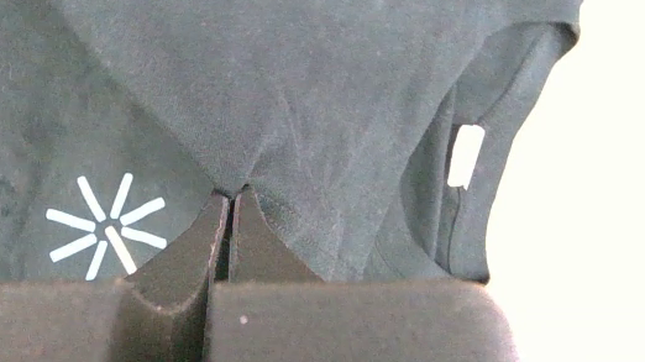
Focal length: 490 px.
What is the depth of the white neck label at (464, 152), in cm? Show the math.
Physical size ≈ 3.4 cm
Opposite edges: (455, 186), (473, 124)
Size in pixels = √((473 - 455)² + (186 - 124)²) = 65 px
Distance from the camera = focal length × physical size / size in pixels = 490 × 3.4 / 65 = 25.6 cm
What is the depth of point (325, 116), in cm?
20.8
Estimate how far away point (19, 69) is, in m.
0.192
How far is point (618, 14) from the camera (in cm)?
28.1
